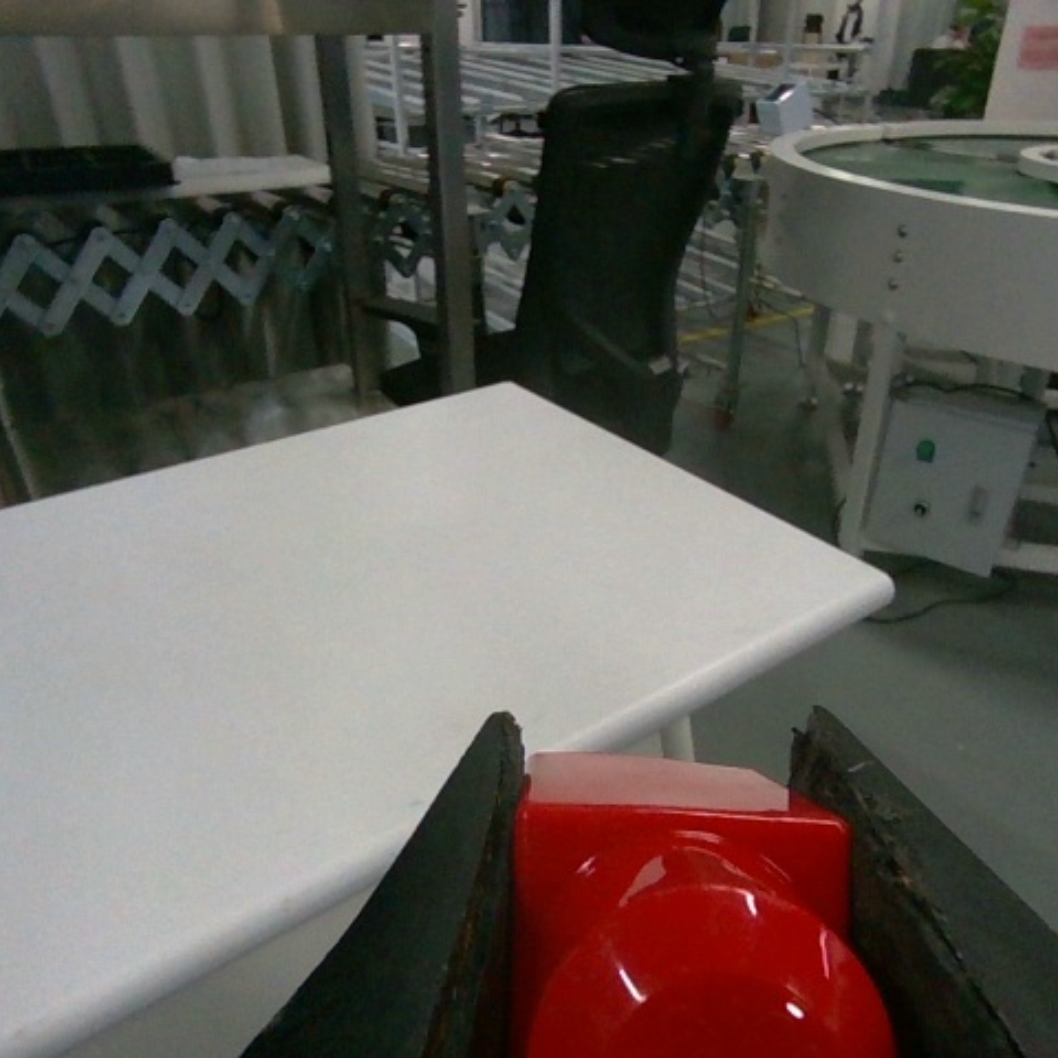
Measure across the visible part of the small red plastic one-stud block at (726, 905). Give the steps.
True size ≈ 3.0 cm
Edge pixels: (514, 905), (849, 905)
Apparent size = 849 - 514 = 335 px
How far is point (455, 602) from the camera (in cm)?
59.5
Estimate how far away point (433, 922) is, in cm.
6.8
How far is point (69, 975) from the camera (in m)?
0.36
